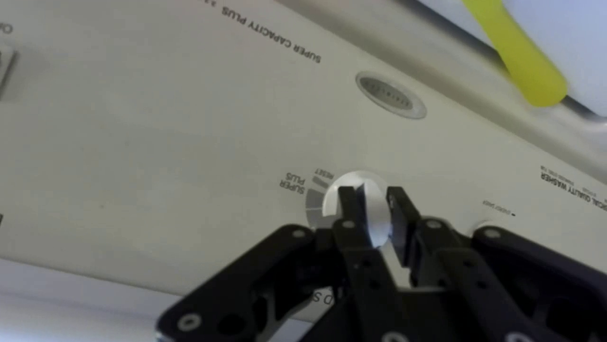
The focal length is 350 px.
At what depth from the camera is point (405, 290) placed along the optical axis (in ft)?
0.31

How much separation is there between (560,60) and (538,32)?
0.098ft

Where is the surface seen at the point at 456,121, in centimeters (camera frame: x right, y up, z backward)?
(9.2, 3.1, -21.3)

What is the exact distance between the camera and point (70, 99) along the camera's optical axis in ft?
0.45

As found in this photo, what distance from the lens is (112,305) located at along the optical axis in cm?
14.2

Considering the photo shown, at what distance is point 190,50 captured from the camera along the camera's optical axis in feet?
0.51

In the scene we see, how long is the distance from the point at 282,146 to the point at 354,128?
0.04 meters

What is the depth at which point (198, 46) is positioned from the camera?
0.511 feet

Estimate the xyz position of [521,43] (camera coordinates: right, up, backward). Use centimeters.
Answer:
(12.7, 7.6, -20.5)

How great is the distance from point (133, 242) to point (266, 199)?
60 mm

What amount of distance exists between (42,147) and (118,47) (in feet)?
0.16

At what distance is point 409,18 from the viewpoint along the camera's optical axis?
20.2 centimetres

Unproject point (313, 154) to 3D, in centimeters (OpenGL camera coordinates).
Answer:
(0.4, 0.9, -17.5)

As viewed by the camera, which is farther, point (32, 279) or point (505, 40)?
point (505, 40)

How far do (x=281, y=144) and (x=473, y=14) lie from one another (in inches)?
5.10

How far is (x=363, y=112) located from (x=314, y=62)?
3.7 cm

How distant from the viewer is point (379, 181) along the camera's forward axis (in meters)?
0.18

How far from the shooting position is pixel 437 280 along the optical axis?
0.338ft

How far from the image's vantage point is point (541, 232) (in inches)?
9.33

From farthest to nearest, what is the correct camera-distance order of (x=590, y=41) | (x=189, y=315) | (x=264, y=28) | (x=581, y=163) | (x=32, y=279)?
(x=581, y=163)
(x=590, y=41)
(x=264, y=28)
(x=32, y=279)
(x=189, y=315)

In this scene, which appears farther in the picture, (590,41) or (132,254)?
(590,41)

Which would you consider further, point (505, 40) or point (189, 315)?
point (505, 40)

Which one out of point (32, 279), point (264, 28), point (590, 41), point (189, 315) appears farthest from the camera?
point (590, 41)
